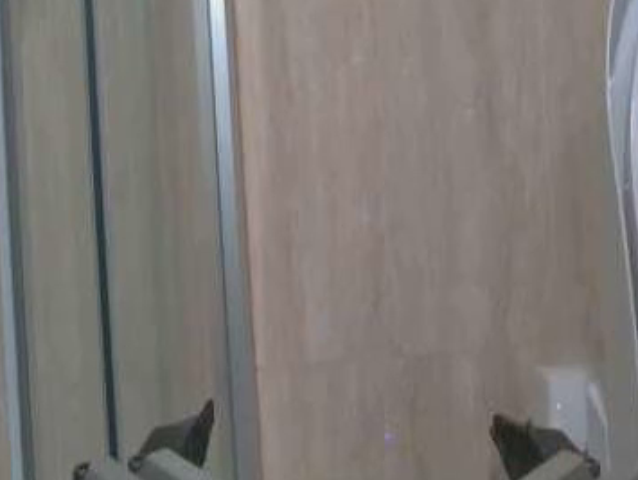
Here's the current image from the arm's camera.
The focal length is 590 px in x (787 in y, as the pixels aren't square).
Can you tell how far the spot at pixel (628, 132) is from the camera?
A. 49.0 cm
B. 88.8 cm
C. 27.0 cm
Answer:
A
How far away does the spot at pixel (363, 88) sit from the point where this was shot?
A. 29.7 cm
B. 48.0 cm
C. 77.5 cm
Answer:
C
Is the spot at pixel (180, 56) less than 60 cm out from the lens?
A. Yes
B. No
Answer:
B
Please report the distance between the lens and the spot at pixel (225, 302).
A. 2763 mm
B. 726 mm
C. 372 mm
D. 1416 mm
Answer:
B
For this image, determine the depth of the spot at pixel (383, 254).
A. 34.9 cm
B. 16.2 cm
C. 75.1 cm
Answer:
C
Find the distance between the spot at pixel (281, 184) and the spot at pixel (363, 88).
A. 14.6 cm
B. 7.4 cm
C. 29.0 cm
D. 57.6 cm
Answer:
A
